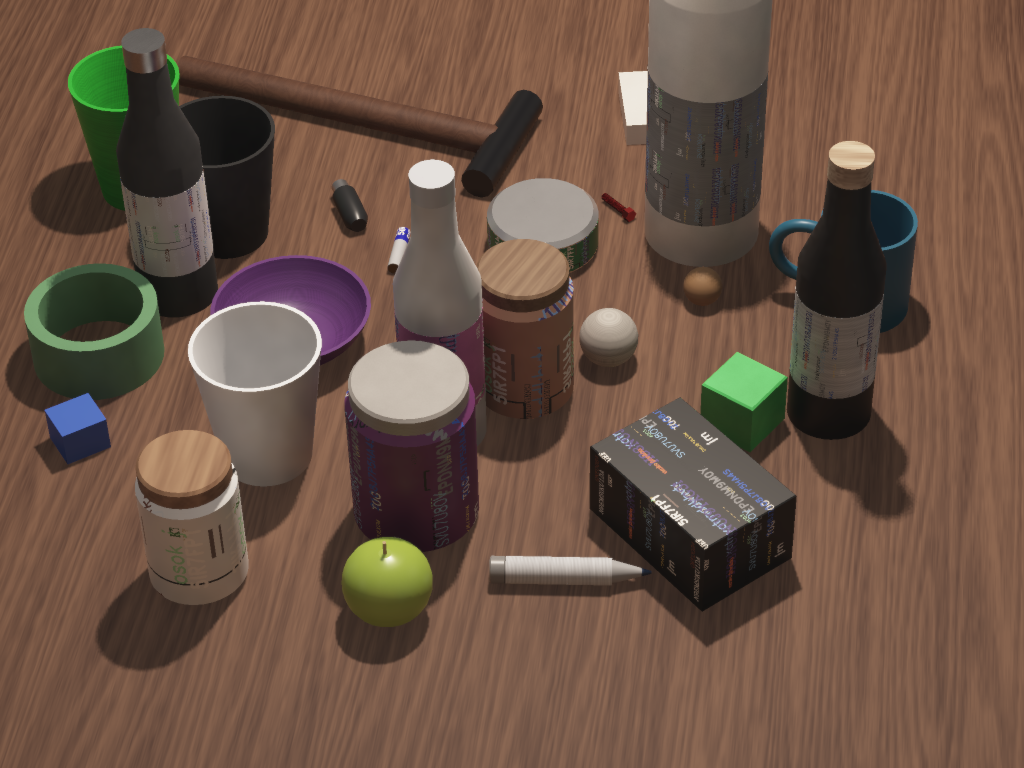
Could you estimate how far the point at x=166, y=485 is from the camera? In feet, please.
5.4 feet

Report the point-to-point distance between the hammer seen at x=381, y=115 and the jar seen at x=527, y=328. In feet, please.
1.2 feet

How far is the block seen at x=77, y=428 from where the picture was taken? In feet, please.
5.9 feet

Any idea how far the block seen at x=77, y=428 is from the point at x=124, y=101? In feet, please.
1.1 feet

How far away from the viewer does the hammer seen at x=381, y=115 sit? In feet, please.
6.8 feet

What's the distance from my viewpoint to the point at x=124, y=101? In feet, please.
6.7 feet

